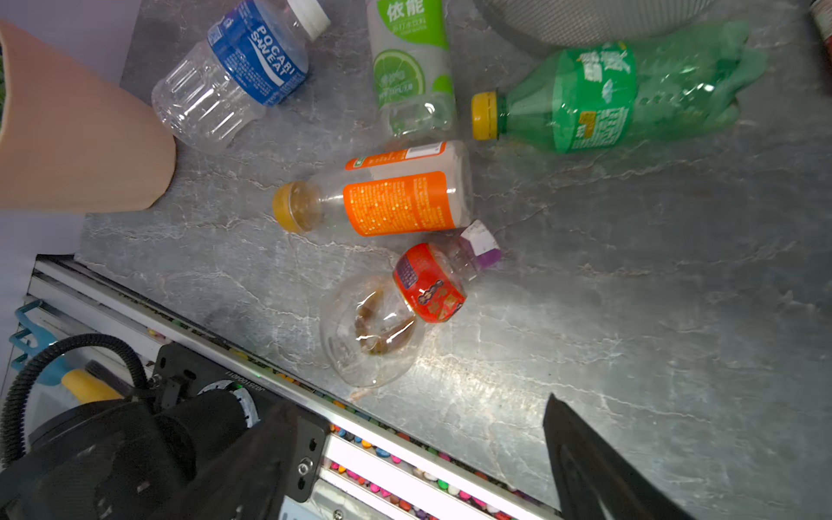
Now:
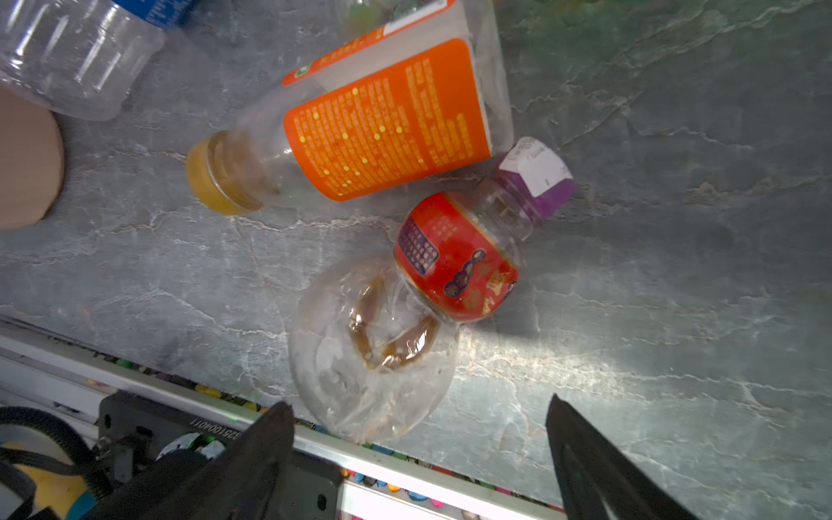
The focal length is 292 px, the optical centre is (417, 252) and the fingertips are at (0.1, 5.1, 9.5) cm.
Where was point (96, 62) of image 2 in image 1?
[225, 123]
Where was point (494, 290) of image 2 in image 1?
[448, 306]
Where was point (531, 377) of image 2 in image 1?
[470, 373]
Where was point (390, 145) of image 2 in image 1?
[400, 214]
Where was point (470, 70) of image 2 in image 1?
[446, 188]
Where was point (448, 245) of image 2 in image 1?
[423, 274]
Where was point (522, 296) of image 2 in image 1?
[471, 316]
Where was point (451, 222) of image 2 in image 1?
[427, 262]
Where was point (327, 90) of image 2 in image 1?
[371, 179]
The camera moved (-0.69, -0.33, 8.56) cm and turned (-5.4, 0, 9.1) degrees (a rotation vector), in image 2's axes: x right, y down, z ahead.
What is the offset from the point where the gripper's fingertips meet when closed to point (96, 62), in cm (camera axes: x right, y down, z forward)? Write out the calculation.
Match in image 1: (225, 123)
Lens distortion: small
Without the rotation = (225, 123) rotated by (5.4, 0, -9.1) degrees = (196, 123)
Disparity in x = 196 - 96 = 100 px
Pixels from centre = 196 - 417 = -221 px
Depth = (focal length × move right - pixels from centre × move ahead) / disparity = (292 × (-0.69) - (-221) × 8.56) / 100 = (-201.48 - (-1891.76)) / 100 = 1690.28 / 100 = 16.9 cm
Right of the camera ≈ -18.7 cm
Down from the camera ≈ -10.3 cm
Offset = (right, down, depth) - fingertips = (-18.7, -10.3, 16.9) - (0.1, 5.1, 9.5) = (-18.8, -15.4, 7.4) cm
Would the fingertips close on that exact spot? no
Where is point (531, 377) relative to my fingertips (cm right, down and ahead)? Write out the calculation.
Match in image 1: (470, 373)
Lens distortion: small
Without the rotation = (470, 373) rotated by (5.4, 0, -9.1) degrees = (484, 333)
Disparity in x = 484 - 531 = -47 px
Pixels from centre = 484 - 417 = 67 px
Depth = (focal length × move right - pixels from centre × move ahead) / disparity = (292 × (-0.69) - 67 × 8.56) / (-47) = (-201.48 - 573.52) / (-47) = -775 / (-47) = 16.5 cm
Right of the camera ≈ 6.4 cm
Down from the camera ≈ 6.6 cm
Offset = (right, down, depth) - fingertips = (6.4, 6.6, 16.5) - (0.1, 5.1, 9.5) = (6.3, 1.5, 7.0) cm
Would the fingertips close on that exact spot? no
